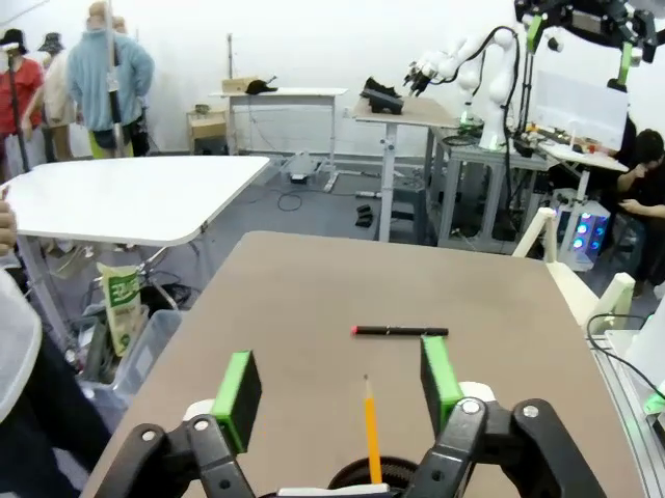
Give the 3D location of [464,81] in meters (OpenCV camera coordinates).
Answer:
(0.940, -1.263, 2.415)

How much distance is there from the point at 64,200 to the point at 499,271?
3.796 ft

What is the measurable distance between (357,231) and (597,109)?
1.90 meters

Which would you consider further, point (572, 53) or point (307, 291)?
point (572, 53)

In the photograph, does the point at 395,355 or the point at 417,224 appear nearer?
the point at 395,355

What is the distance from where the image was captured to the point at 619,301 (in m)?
0.73

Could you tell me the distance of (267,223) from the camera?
284.9cm

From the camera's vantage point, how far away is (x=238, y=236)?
2664 millimetres

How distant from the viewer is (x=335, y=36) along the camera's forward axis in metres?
3.24

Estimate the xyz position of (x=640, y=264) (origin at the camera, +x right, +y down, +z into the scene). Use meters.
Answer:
(2.165, 0.056, 2.045)

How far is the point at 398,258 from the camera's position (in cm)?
67.0

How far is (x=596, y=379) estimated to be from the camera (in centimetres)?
41.4

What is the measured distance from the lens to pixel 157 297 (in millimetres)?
1844

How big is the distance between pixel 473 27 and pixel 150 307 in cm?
363.4

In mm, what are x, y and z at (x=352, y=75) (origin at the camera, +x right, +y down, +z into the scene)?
(178, -1790, 3437)

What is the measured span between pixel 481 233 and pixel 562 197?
0.67 m

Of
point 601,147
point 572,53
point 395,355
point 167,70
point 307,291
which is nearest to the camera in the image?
point 395,355

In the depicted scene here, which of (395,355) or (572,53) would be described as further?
(572,53)

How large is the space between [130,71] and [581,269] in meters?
3.31

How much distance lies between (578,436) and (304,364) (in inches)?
13.76

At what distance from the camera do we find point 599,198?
7.897 ft

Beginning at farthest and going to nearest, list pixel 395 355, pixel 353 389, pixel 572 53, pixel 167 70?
pixel 167 70, pixel 572 53, pixel 395 355, pixel 353 389

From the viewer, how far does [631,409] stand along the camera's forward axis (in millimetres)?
499
